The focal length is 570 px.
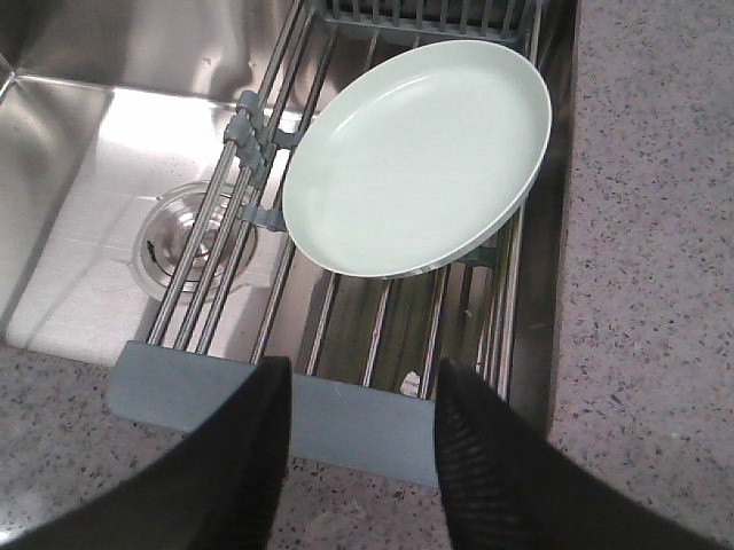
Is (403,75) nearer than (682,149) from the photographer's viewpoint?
No

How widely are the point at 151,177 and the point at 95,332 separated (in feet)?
0.54

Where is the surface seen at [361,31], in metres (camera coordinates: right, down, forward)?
(-0.002, -0.181, 0.451)

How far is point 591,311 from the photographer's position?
26.1 centimetres

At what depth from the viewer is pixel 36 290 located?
20.51 inches

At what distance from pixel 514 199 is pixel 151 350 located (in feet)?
0.61

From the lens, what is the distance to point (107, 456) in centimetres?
25.8

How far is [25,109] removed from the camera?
618 mm

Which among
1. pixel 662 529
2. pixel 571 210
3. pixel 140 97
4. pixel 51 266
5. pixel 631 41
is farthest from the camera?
pixel 140 97

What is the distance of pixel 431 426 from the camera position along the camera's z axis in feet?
0.78

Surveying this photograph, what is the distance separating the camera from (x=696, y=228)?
0.27 meters

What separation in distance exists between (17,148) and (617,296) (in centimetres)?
60.2

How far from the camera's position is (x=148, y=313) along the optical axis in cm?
50.5

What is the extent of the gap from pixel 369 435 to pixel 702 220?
19.1 centimetres

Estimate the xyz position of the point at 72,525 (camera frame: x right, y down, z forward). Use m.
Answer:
(-0.031, 0.028, 0.060)

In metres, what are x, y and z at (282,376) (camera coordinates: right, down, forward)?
(-0.015, 0.022, 0.104)

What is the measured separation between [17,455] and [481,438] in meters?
0.26

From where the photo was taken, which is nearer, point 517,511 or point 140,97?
point 517,511

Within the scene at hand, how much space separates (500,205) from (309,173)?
148 millimetres

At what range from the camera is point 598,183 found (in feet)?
0.95

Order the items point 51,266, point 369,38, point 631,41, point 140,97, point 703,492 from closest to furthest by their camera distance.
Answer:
point 703,492
point 631,41
point 369,38
point 51,266
point 140,97

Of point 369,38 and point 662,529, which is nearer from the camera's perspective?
point 662,529

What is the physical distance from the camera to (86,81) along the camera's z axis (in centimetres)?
61.9
